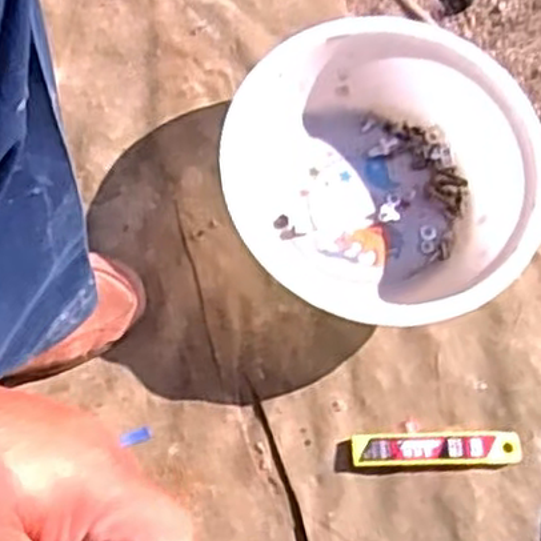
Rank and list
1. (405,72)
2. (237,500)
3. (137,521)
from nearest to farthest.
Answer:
(137,521)
(237,500)
(405,72)

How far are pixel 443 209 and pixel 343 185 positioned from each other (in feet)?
0.279

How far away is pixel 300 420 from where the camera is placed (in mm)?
710

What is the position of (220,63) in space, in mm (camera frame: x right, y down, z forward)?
(-44, -178, 787)

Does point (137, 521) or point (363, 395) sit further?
point (363, 395)

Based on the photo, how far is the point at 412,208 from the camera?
766mm

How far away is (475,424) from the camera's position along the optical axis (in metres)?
0.718

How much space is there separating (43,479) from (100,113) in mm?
554

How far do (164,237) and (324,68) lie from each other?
0.190 meters

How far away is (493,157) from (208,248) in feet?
0.809

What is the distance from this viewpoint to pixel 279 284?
2.402ft

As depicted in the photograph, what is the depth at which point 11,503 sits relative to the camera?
0.837ft

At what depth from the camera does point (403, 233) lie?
0.758 metres

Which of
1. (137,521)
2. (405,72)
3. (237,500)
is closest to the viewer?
(137,521)

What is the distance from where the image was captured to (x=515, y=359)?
73.7 centimetres

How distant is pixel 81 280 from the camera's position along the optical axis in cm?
61.7

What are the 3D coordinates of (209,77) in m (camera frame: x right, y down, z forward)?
(-0.053, -0.164, 0.781)

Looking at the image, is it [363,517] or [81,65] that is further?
[81,65]

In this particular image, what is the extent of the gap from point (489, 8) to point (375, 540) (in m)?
0.481

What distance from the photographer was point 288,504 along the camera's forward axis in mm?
693

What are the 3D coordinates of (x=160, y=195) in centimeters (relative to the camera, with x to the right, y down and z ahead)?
(-9.3, -6.3, 75.2)

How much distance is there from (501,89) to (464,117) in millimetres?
69
